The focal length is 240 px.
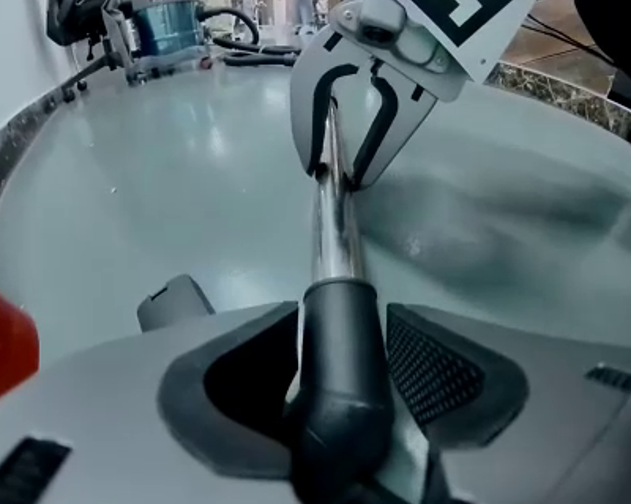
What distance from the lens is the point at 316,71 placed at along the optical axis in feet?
0.436

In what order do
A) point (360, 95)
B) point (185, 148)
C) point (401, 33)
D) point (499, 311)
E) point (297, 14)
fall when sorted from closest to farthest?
point (401, 33), point (499, 311), point (185, 148), point (360, 95), point (297, 14)

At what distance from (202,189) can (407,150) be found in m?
0.277

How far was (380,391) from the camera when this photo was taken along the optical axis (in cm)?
9.0

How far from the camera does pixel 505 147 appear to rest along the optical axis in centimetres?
30.4

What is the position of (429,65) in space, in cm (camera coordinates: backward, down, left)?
(-11.2, -11.9, -7.4)

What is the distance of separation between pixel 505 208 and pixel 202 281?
30.9cm

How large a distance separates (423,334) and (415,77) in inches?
6.23

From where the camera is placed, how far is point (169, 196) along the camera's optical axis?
25.5 centimetres

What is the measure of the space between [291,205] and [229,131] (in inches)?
9.22

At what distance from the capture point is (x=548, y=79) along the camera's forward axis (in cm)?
44.8

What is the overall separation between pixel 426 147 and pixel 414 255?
0.211 meters

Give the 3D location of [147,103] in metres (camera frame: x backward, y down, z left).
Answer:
(-0.537, -0.403, 0.512)

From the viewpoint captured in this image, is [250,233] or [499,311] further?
[250,233]

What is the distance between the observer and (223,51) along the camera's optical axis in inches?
39.36

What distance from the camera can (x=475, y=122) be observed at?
1.218 ft

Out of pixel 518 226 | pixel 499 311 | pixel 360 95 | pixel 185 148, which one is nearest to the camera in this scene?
pixel 499 311

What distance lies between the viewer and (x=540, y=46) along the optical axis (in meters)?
0.393

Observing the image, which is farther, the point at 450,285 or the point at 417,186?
the point at 417,186

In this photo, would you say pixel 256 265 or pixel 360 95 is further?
pixel 360 95

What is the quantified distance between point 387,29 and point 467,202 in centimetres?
20.1

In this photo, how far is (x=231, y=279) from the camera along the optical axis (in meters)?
0.187

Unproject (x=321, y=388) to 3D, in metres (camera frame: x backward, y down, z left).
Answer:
(-0.093, 0.054, -0.001)
